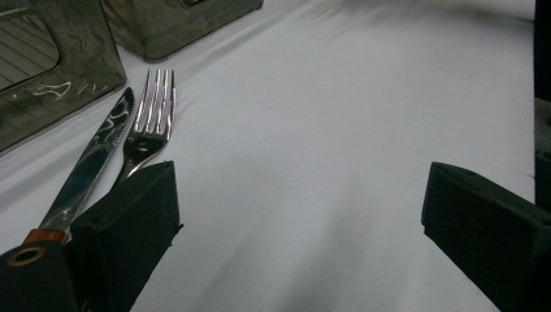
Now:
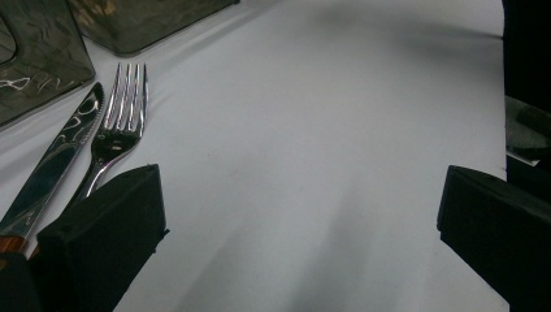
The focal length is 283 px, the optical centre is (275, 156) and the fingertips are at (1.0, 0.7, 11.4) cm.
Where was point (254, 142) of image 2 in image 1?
[274, 145]
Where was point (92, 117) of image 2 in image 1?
[123, 120]
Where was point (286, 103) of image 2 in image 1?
[306, 105]
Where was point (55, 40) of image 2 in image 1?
[92, 49]
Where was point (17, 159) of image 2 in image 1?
[58, 159]
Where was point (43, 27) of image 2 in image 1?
[82, 37]
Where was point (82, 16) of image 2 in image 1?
[115, 25]
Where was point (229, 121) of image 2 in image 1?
[251, 125]
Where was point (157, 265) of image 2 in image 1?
[184, 263]
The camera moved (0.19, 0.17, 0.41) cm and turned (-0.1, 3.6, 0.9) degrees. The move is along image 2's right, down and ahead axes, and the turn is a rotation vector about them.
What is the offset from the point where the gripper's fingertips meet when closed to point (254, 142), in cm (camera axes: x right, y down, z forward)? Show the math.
Match in image 1: (274, 145)
Lens distortion: small
Without the rotation = (274, 145) rotated by (0.1, -3.6, -0.9) degrees = (256, 145)
Shift in y = 145 − 142 = 3 px, too small to triangulate
Depth by eye ≈ 17.2 cm
Right of the camera = (x − centre x) × depth ÷ focal length = (254 − 275) × 17.2 ÷ 283 = -1.3 cm
Down from the camera = (y − centre y) × depth ÷ focal length = (142 − 156) × 17.2 ÷ 283 = -0.9 cm
Offset = (right, down, depth) − fingertips = (-1.3, -0.9, 17.2) − (1.0, 0.7, 11.4) = (-2.3, -1.6, 5.8) cm
Between the fingers? no
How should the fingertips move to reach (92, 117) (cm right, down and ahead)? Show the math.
Match in image 1: (123, 120)
Lens distortion: small
Without the rotation = (123, 120) rotated by (0.1, -3.6, -0.9) degrees = (99, 121)
Shift in x = 99 − 92 = 7 px, too small to triangulate
Depth by eye ≈ 16.2 cm
Right of the camera = (x − centre x) × depth ÷ focal length = (92 − 275) × 16.2 ÷ 283 = -10.5 cm
Down from the camera = (y − centre y) × depth ÷ focal length = (117 − 156) × 16.2 ÷ 283 = -2.2 cm
Offset = (right, down, depth) − fingertips = (-10.5, -2.2, 16.2) − (1.0, 0.7, 11.4) = (-11.5, -2.9, 4.8) cm
Between the fingers? no
